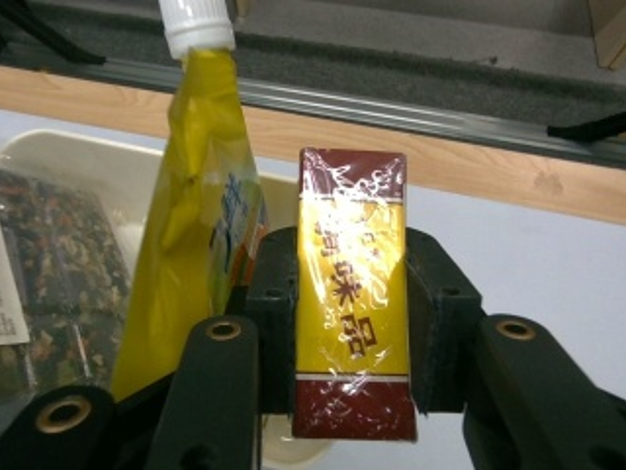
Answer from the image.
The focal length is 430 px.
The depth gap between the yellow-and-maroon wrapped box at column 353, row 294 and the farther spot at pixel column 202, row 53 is 2.6 centimeters.
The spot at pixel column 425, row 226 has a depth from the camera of 33.1 centimeters.
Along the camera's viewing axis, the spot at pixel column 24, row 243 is 20.7 centimeters out.
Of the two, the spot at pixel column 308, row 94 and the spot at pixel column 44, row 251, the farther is the spot at pixel column 308, row 94.
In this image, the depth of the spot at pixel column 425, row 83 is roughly 125.5 centimeters.
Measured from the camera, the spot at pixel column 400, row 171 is 10.1 centimeters away.
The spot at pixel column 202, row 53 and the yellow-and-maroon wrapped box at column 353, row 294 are 8.0 centimeters apart.
